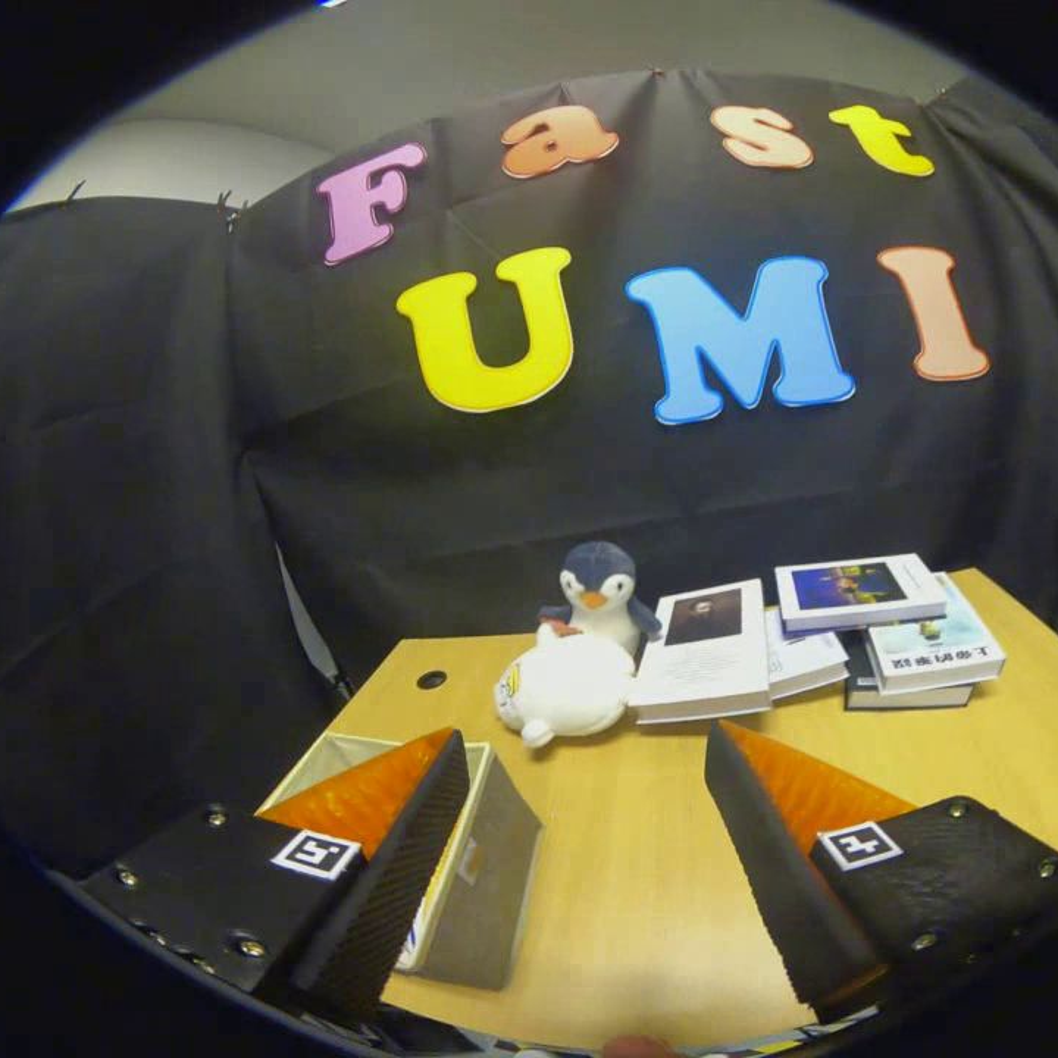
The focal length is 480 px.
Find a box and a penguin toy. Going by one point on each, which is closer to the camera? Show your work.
Box: pixel (488, 869), depth ≈ 30.4 cm
Penguin toy: pixel (606, 612), depth ≈ 65.3 cm
Comparison: 30.4 < 65.3
Closer: box
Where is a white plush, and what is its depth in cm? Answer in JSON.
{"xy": [560, 692], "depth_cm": 54.6}
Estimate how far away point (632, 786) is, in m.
0.47
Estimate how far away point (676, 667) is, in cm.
56.8
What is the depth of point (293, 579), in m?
1.02
